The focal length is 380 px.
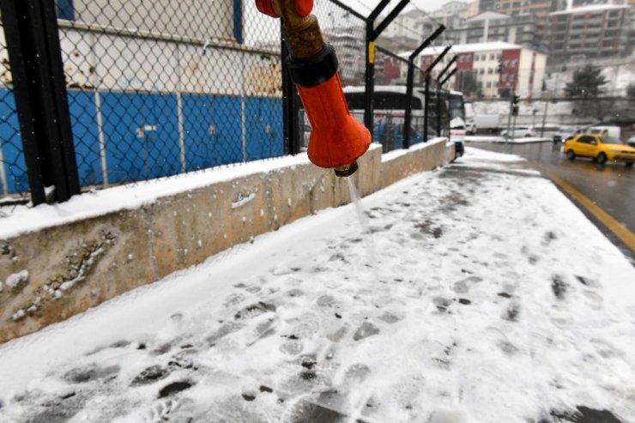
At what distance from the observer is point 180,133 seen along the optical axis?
4.70m

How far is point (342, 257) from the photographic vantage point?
10.1 ft

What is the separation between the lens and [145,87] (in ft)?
14.1

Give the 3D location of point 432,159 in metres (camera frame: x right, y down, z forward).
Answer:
(2.87, -1.30, 9.53)

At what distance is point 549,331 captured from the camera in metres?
2.06

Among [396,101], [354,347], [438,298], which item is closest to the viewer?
[354,347]

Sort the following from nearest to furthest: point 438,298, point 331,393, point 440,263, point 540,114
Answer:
1. point 331,393
2. point 438,298
3. point 440,263
4. point 540,114

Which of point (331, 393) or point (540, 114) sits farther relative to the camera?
point (540, 114)

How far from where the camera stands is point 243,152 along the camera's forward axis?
511 cm

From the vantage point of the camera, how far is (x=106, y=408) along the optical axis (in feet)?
4.78

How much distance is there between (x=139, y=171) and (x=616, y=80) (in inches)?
3243

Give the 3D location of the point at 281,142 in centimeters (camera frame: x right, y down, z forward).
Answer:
(-52, -101, 562)

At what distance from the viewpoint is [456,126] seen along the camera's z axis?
15.4m

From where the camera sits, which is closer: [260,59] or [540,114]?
[260,59]

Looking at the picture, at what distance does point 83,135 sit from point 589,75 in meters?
68.4

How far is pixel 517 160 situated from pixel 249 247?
46.1ft

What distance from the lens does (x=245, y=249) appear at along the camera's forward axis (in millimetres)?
3113

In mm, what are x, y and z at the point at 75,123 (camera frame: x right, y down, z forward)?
(-2293, -828, 3621)

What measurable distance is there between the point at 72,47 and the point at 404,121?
5.61 meters

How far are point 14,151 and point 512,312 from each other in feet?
15.1

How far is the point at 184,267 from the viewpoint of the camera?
2.65 metres

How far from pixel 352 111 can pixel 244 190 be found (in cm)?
330
